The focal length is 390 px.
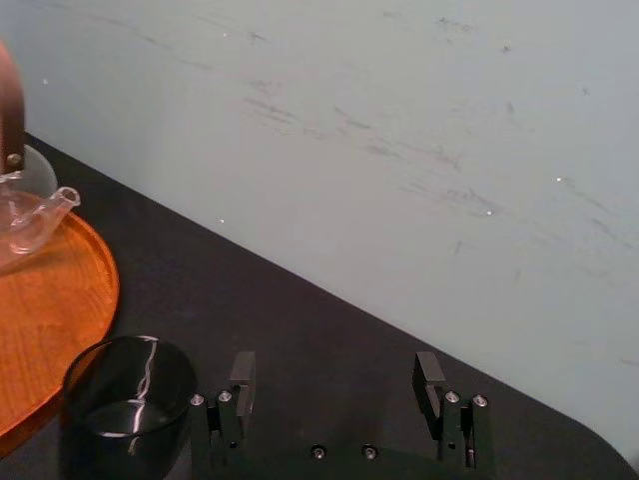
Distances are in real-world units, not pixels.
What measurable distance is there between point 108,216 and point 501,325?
434mm

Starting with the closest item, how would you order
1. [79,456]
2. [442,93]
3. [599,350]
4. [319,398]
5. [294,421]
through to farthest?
[79,456] < [294,421] < [319,398] < [442,93] < [599,350]

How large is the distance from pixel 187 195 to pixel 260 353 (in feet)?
0.774

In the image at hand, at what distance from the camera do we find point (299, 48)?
368 millimetres

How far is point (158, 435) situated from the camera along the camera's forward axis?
0.194 m

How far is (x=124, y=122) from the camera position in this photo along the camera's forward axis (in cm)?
47.2

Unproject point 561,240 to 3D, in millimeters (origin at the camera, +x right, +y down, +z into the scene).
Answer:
(215, -5, 350)

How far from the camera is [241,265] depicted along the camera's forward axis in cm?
43.5

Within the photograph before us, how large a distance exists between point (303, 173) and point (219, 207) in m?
0.118

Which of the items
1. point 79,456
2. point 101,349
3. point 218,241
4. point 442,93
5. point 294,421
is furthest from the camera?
point 218,241

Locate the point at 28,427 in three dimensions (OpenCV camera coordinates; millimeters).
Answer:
(-162, 100, 215)

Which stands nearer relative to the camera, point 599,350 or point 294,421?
point 294,421

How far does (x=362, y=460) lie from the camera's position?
0.121 meters

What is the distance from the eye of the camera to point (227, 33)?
387 millimetres

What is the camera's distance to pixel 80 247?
1.193ft

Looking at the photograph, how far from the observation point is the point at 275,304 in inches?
15.54

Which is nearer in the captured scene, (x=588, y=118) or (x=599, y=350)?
(x=588, y=118)

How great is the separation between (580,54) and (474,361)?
0.299m

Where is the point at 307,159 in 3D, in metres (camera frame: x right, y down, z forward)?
(-0.015, -0.089, 0.405)

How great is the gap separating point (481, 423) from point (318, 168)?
1.001 ft

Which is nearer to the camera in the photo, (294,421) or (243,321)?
(294,421)

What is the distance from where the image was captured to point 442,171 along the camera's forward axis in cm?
36.3

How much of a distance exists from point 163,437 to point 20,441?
8.6cm
